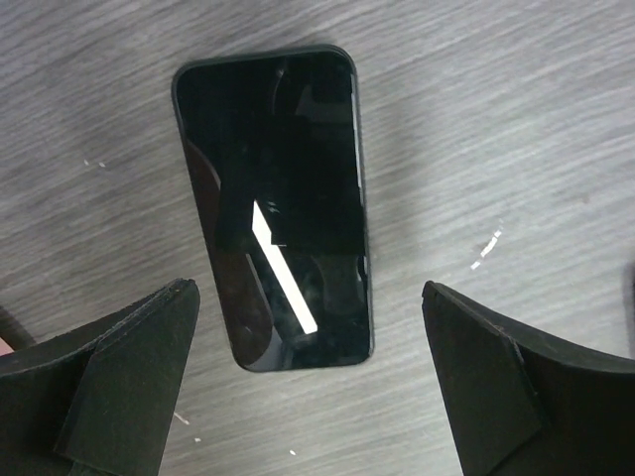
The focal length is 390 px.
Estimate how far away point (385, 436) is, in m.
0.22
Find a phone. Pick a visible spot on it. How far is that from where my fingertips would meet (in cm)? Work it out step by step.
Where the fingertips would meet: at (309, 287), depth ≈ 14.9 cm
Phone: at (268, 119), depth ≈ 15.3 cm
Forward = object depth − fingertip depth = 15.3 − 14.9 = 0.4 cm
Right of the fingertips ≈ -1.6 cm
Down from the fingertips ≈ -6.6 cm
Straight-line distance = √(forward² + right² + down²) = √(0.4² + (-1.6)² + (-6.6)²) = 6.8 cm
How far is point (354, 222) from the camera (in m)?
0.17
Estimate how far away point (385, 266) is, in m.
0.18
